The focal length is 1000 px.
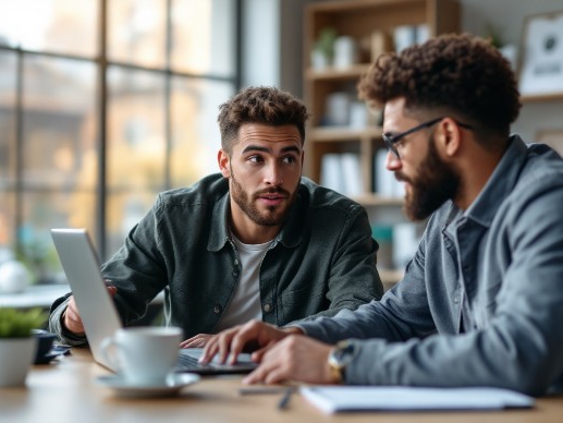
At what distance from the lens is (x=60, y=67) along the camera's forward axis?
199 inches

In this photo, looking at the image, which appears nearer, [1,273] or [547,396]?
[547,396]

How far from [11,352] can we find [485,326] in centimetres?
78

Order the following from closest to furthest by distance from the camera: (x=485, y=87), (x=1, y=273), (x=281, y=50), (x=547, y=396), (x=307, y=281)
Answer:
(x=547, y=396) < (x=485, y=87) < (x=307, y=281) < (x=1, y=273) < (x=281, y=50)

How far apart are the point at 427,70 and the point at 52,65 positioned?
356 cm

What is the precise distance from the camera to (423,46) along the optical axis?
6.04 feet

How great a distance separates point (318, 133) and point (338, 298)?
3.34 m

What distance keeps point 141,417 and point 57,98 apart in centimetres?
390

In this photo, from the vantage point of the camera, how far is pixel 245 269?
8.66ft

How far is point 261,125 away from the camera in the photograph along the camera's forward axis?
8.56 ft

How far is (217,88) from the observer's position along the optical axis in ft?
19.3

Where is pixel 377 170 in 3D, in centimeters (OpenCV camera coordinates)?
(53, -23, 556)

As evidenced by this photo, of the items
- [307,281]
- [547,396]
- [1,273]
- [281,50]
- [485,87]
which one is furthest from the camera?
[281,50]

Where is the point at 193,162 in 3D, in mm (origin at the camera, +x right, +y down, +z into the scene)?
(-504, -277, 5731)

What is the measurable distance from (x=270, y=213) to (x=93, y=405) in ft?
3.89

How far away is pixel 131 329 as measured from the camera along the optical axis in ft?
5.12

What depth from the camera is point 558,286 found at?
150 cm

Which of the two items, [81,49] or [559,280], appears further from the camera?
[81,49]

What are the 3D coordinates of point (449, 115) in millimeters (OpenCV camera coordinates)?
(303, -174, 1806)

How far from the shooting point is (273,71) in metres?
5.79

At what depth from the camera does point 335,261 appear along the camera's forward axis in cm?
257

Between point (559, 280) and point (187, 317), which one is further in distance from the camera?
point (187, 317)

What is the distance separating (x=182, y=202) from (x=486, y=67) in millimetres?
1173
